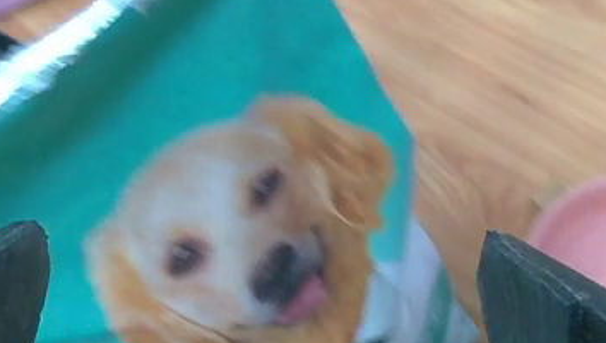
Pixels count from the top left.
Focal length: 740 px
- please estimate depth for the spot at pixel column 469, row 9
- Roughly 0.593 meters.
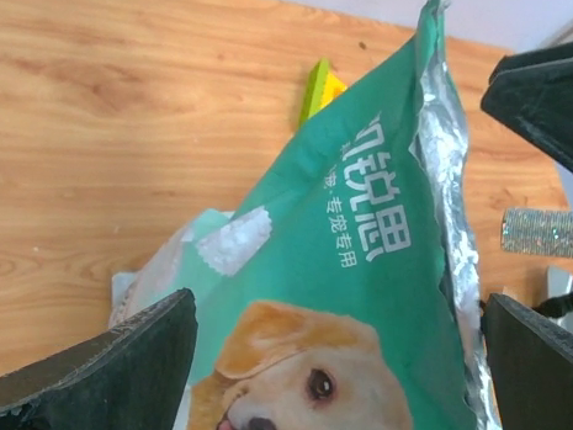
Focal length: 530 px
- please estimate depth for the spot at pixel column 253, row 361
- Roughly 0.228 meters.
